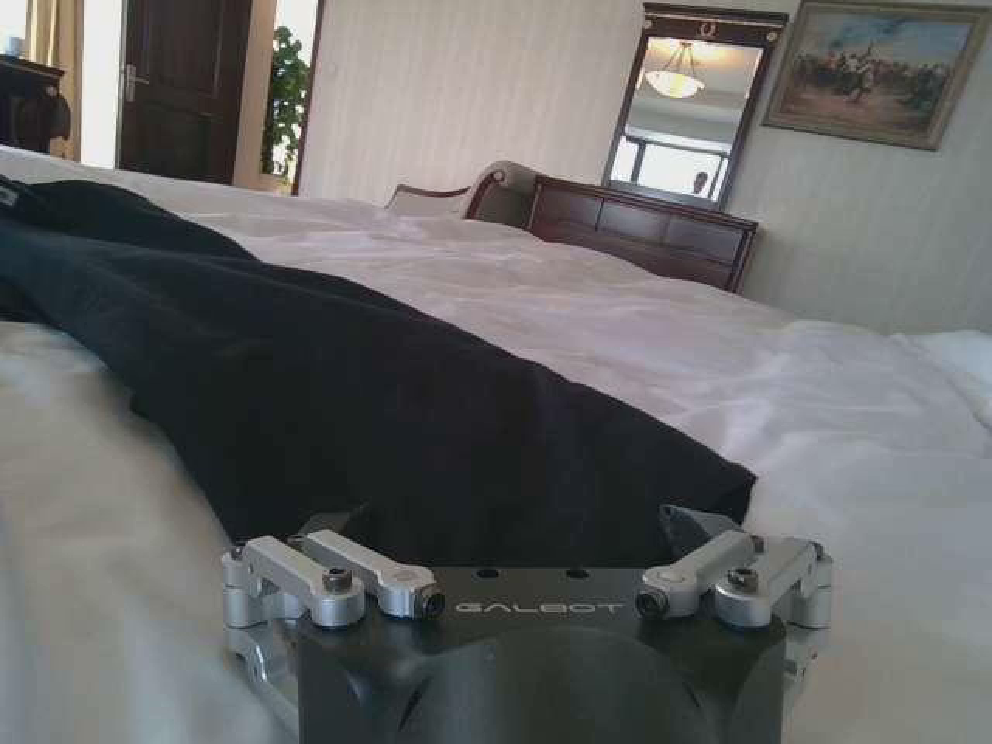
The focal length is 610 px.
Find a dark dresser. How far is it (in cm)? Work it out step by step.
Position in the image: (679, 241)
Edge pixels: (532, 207), (748, 257)
Apparent size = sqrt((748 - 532)^2 + (257 - 207)^2) = 222 px
True size ≈ 112.5 cm
Depth = focal length * true size / apparent size = 610 * 112.5 / 222 = 309.1 cm
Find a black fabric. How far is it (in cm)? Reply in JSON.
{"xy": [304, 394], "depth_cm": 26.4}
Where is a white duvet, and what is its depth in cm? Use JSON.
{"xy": [865, 445], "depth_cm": 37.0}
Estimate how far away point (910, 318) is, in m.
2.97
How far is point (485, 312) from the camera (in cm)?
55.1
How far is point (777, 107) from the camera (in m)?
3.08
